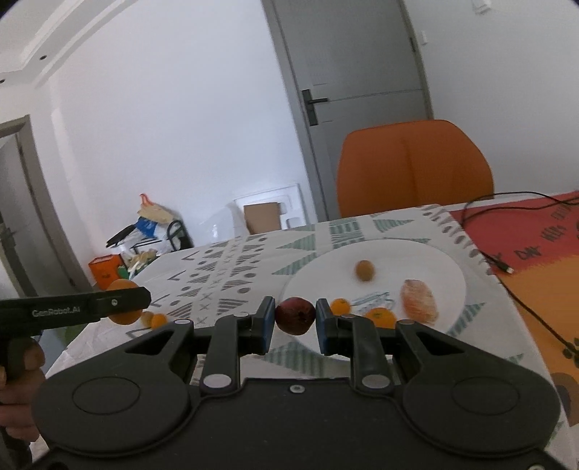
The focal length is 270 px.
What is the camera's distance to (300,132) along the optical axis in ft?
5.277

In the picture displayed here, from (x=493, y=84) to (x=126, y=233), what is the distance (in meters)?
2.502

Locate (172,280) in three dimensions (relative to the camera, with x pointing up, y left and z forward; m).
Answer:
(-0.081, 0.251, 0.501)

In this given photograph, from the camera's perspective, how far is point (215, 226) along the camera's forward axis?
1755 millimetres

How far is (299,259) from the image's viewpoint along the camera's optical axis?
17.57 inches

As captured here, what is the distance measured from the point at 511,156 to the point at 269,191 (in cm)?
145.1

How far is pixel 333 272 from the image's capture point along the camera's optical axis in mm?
359

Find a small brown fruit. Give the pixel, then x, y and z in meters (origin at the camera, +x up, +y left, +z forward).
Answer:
(364,270), at (-0.040, -0.086, 0.343)

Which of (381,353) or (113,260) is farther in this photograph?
(113,260)

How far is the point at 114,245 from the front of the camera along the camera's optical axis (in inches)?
71.46

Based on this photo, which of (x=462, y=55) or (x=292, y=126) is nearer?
(x=462, y=55)

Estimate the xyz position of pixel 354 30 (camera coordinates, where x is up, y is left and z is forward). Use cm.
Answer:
(129.7, -35.0, 128.0)

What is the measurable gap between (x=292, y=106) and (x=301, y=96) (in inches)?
3.40

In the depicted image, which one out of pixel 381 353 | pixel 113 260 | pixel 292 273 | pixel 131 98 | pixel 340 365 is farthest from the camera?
pixel 113 260

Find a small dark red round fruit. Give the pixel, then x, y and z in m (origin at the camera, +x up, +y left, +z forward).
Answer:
[295,315], at (-0.036, 0.001, 0.124)

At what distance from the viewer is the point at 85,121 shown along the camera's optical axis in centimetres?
166.6

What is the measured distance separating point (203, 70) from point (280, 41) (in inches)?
21.80

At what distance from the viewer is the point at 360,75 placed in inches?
55.68

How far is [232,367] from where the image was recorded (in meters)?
0.063
